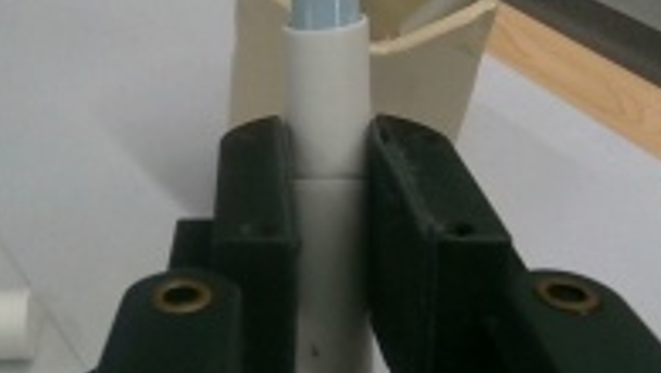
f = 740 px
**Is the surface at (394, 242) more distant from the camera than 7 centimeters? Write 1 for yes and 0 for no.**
1

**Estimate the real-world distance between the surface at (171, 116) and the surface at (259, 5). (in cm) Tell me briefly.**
About 12.6 centimeters apart.

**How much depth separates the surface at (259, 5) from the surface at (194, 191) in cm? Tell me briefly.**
Roughly 6.8 centimeters farther from the camera.

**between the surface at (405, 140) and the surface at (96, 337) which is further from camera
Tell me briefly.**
The surface at (96, 337) lies farther out.

